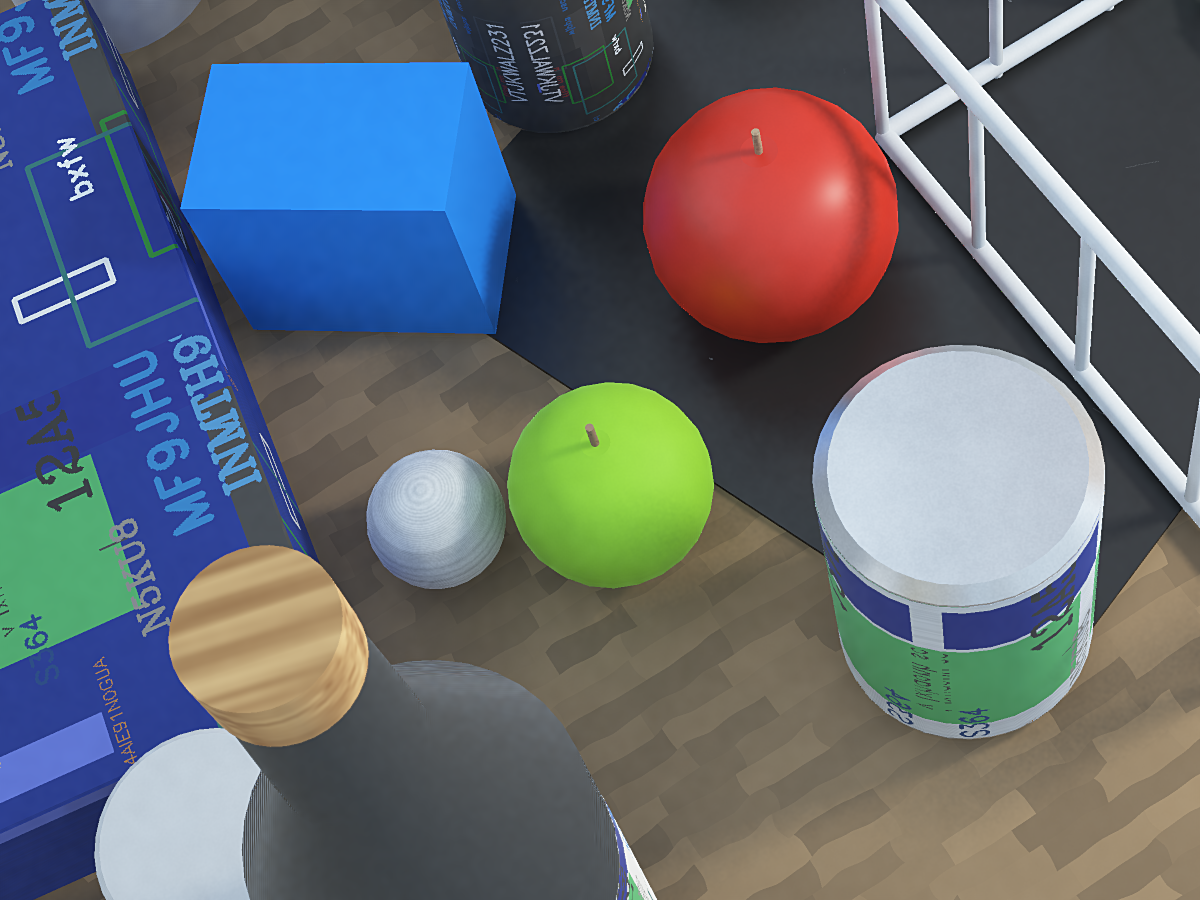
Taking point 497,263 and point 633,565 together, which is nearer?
point 633,565

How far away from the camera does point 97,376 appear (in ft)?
2.30

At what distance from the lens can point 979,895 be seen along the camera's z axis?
641 mm

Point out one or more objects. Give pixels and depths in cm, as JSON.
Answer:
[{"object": "ball", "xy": [436, 519], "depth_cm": 67.5}, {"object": "block", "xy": [352, 196], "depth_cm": 68.6}]

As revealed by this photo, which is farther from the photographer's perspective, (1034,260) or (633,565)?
(1034,260)

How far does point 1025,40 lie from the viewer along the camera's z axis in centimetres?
75.3

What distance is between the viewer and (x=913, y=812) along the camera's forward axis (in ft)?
2.15

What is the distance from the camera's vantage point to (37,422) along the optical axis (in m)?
0.70

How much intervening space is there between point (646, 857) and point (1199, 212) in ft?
0.89

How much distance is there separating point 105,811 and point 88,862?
0.320 ft

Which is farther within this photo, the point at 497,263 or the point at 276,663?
the point at 497,263

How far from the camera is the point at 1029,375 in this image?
23.05 inches

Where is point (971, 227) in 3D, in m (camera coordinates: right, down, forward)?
(0.117, -0.070, 0.714)

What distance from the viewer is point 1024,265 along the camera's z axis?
725 millimetres

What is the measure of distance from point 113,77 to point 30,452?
139 mm

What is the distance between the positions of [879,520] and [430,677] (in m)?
0.16

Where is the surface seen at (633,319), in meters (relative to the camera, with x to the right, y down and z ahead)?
(0.011, -0.043, 0.740)

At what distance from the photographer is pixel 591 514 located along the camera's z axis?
0.65 metres
